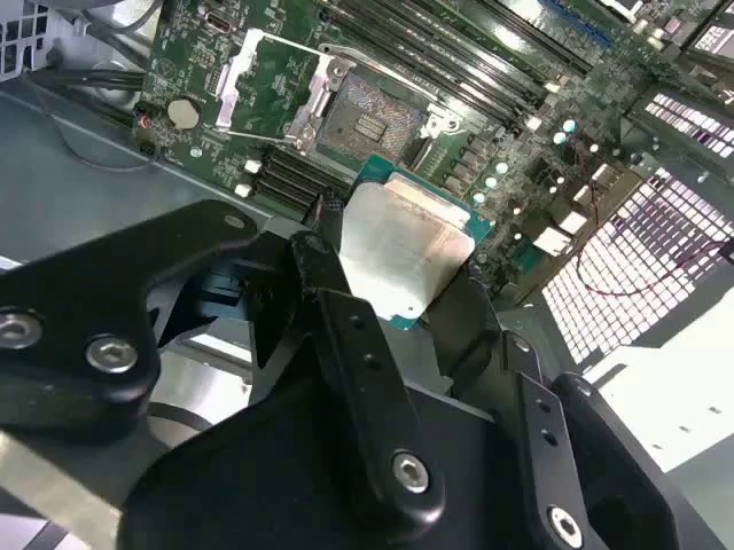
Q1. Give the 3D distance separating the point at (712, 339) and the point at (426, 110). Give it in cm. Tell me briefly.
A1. I'd say 32.6 cm.

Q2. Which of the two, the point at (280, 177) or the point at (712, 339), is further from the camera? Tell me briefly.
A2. I'd go with the point at (712, 339).

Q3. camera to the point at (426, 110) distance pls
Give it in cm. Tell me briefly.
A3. The camera is 29.6 cm from the point at (426, 110).

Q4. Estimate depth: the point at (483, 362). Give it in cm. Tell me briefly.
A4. 11.6 cm from the camera.

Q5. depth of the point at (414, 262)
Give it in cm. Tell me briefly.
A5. The camera is 14.5 cm from the point at (414, 262).

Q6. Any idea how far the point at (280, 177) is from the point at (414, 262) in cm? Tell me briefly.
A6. About 20.5 cm.

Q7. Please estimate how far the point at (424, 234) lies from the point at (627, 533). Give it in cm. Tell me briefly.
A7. They're about 8.9 cm apart.

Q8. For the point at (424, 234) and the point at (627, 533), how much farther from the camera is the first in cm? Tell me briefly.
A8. By about 5.7 cm.

